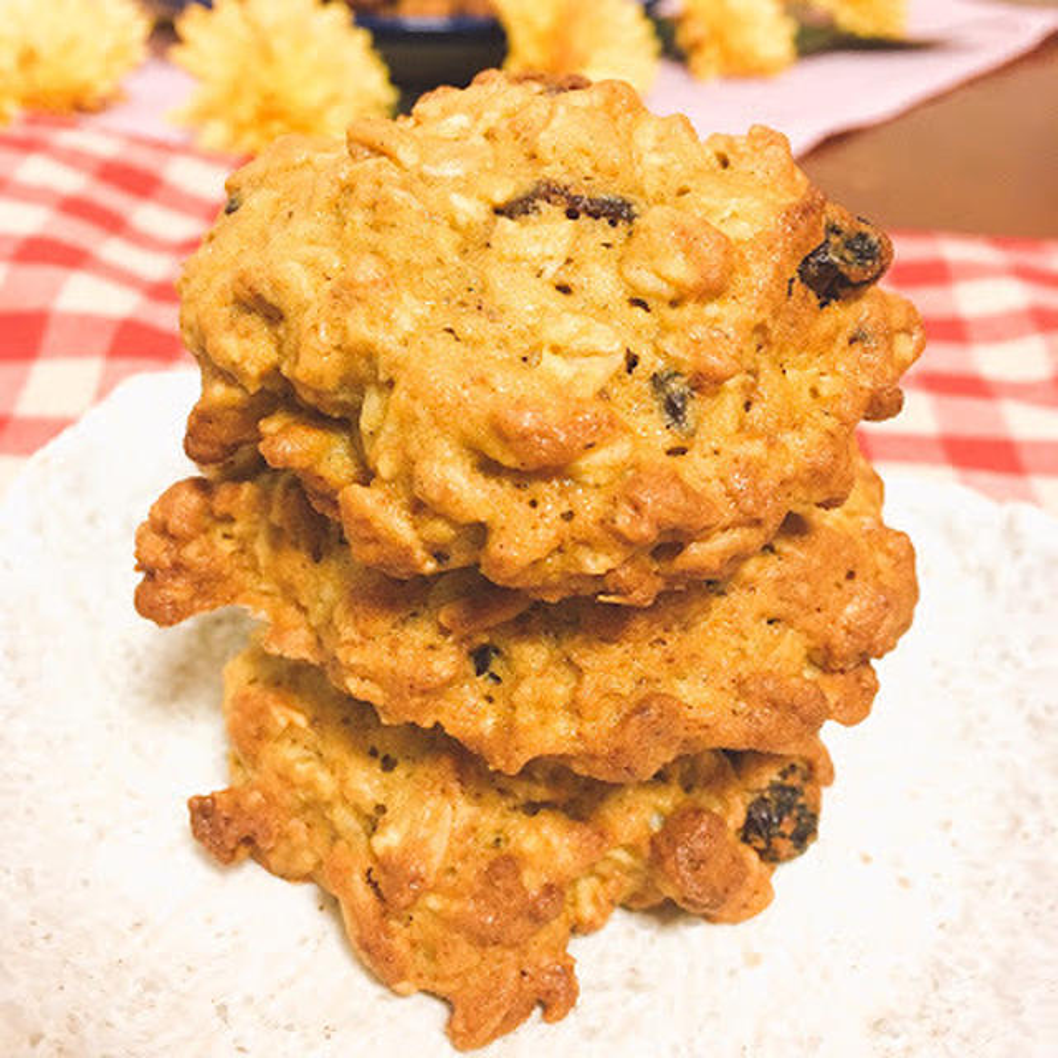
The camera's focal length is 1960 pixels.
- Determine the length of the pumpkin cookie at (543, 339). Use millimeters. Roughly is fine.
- 60 mm
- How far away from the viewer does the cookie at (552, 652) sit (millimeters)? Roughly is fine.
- 174 mm
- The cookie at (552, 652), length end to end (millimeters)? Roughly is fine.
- 66 mm
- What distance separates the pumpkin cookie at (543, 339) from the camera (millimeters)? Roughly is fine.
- 160 mm
